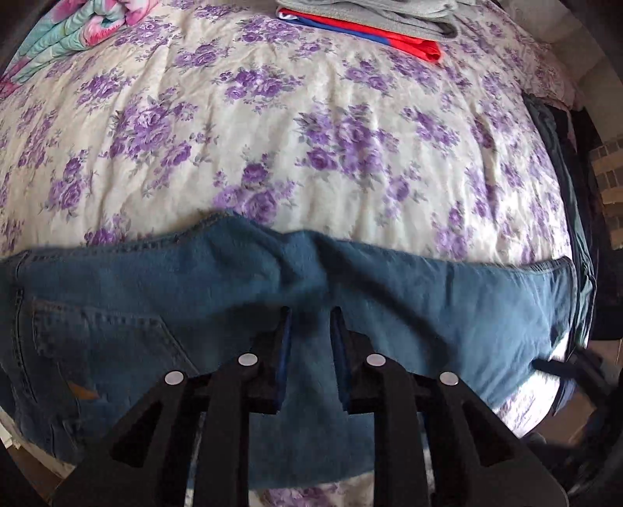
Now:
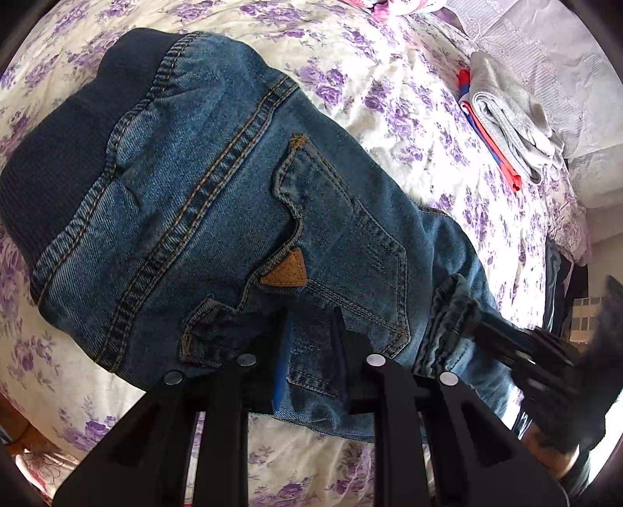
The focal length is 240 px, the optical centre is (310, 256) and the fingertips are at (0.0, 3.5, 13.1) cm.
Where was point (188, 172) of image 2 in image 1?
out of view
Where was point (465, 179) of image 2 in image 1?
[295, 107]
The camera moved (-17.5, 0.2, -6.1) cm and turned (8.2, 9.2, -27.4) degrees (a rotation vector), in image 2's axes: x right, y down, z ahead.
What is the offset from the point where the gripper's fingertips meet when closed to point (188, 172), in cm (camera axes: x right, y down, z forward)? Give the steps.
In image 1: out of view, so can't triangulate
Estimated depth: about 7.0 cm
Right of the camera: about -4.2 cm
Down from the camera: about -2.9 cm
Offset = (right, down, depth) - fingertips = (-4.2, -2.9, 7.0) - (0.0, 3.5, 13.1) = (-4.2, -6.4, -6.1) cm
Is that point where the fingertips would close? no
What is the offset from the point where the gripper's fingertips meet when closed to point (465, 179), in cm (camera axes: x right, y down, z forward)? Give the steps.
In image 1: (295, 107)
Lens distortion: too large to triangulate
Estimated depth: about 22.7 cm
Right of the camera: about 18.2 cm
Down from the camera: about -9.0 cm
Offset = (right, down, depth) - fingertips = (18.2, -9.0, 22.7) - (0.0, 3.5, 13.1) = (18.2, -12.5, 9.6) cm
Is that point where the fingertips would close? no
